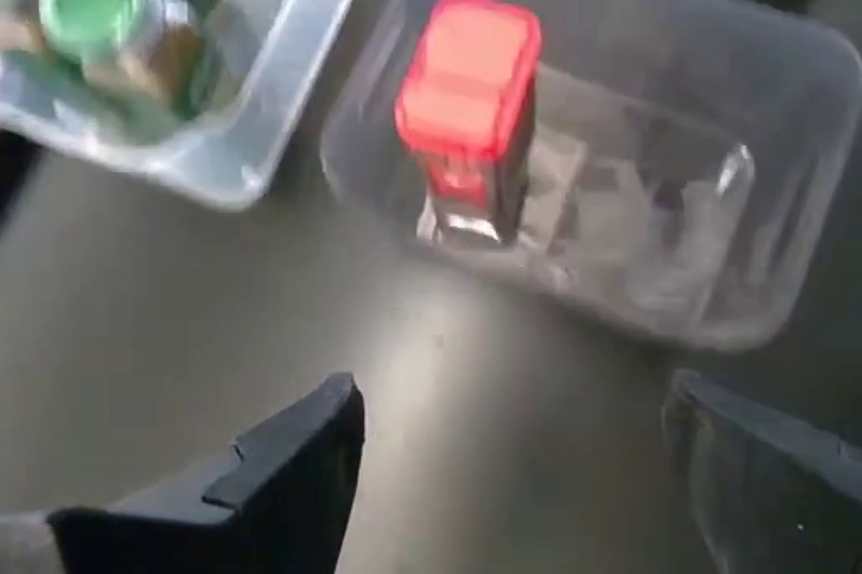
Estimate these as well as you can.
Would packing the green lid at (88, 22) away shrink the tally of items right of the gripper in the camera's view?
no
If someone said the camera shows the green-lidded jar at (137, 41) on the gripper's left, would you agree or disagree?
agree
